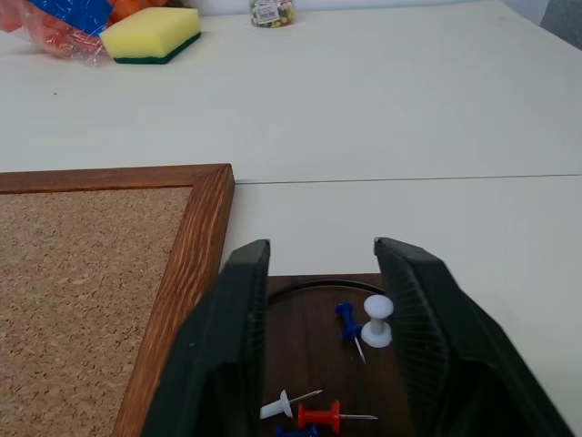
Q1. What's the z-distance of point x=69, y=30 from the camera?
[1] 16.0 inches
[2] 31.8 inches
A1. 1

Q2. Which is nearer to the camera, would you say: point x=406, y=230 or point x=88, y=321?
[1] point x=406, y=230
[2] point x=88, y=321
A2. 2

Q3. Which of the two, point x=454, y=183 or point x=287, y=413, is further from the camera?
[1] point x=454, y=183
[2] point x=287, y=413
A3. 1

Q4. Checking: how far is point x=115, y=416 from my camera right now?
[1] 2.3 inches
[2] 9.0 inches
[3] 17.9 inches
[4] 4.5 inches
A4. 4

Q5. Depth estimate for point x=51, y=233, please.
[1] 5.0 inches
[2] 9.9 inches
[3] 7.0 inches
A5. 3

